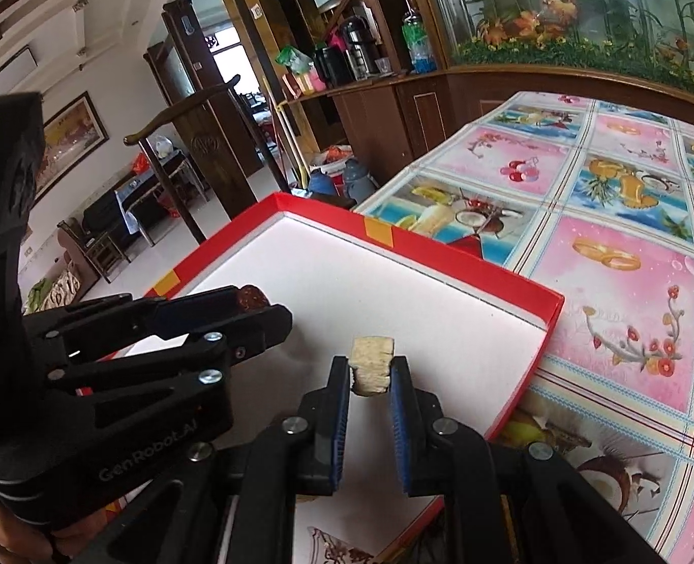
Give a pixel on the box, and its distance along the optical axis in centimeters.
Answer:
(452, 279), 17.3 centimeters

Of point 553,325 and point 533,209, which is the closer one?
point 553,325

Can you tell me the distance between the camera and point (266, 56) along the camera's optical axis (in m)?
1.575

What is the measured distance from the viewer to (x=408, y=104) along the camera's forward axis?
120.2cm

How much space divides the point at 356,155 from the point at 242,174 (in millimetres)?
836

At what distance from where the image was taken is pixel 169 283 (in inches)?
9.54

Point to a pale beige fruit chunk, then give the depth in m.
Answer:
(372, 365), 0.112 m

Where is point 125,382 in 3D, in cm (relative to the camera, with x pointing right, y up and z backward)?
(-6.9, -3.0, -7.6)

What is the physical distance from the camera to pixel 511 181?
24.7 centimetres

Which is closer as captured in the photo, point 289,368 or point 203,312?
point 203,312

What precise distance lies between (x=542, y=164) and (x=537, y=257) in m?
0.148

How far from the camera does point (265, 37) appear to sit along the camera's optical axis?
145.4 centimetres

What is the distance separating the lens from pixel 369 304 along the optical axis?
0.186 metres

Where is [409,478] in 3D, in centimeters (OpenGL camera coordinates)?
(1.4, -4.5, -6.1)

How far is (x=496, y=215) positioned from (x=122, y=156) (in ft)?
16.114

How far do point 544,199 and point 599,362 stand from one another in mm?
156

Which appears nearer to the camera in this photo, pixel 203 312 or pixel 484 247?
pixel 203 312

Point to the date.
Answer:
(250, 297)

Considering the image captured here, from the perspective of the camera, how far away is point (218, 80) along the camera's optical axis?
2.687m

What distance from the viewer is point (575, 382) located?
0.114 meters
